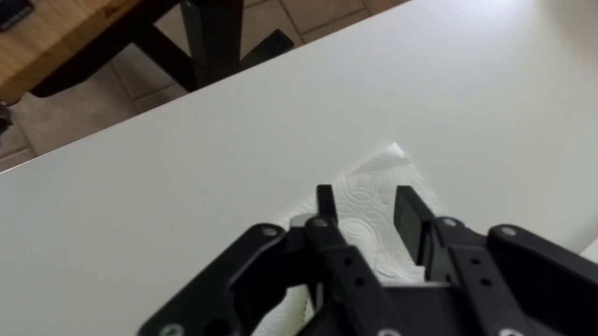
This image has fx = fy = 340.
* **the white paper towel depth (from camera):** 0.41 m
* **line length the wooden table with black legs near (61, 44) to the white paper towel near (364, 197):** 0.34 m
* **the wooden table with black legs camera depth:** 0.32 m
